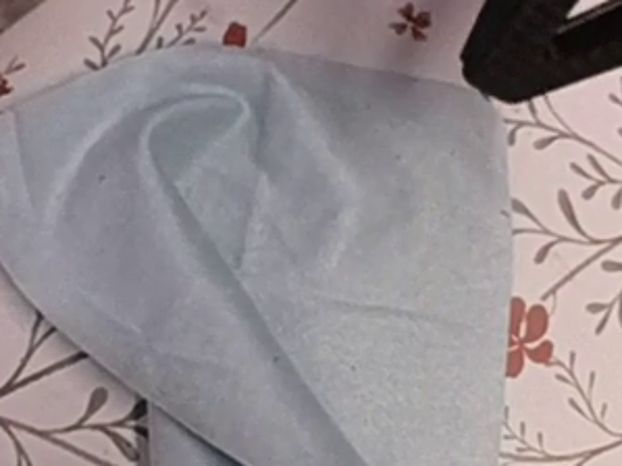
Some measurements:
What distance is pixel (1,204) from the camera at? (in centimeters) It's about 13.2 cm away.
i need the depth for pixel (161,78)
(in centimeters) The camera is 14.6 cm from pixel (161,78).
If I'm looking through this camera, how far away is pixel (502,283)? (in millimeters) Close to 158 mm.
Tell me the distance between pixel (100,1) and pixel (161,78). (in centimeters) About 2.6 cm.
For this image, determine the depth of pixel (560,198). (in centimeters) Maybe 16.8 cm.
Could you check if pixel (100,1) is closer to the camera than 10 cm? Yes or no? No.
